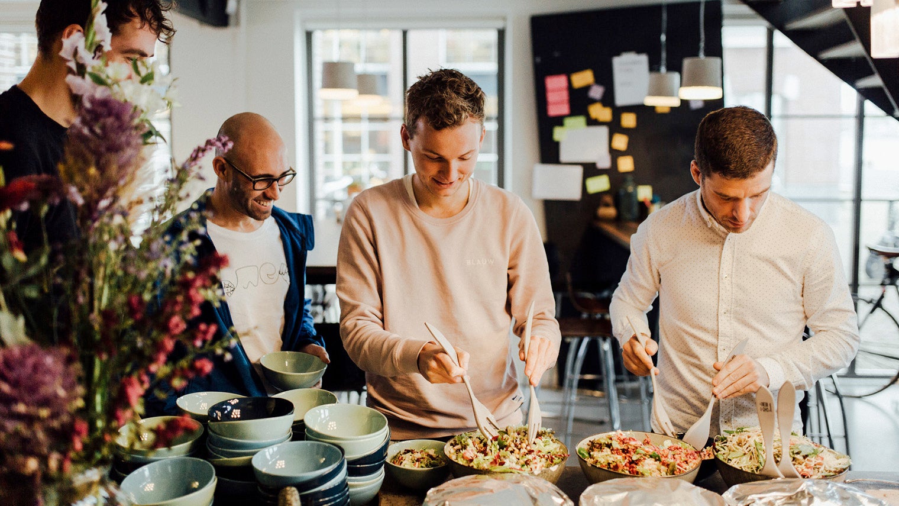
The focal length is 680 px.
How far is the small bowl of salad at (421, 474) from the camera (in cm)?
133.3
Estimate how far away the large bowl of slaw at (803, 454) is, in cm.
131.6
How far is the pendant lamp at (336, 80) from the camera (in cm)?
497.7
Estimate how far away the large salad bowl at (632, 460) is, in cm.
130.4
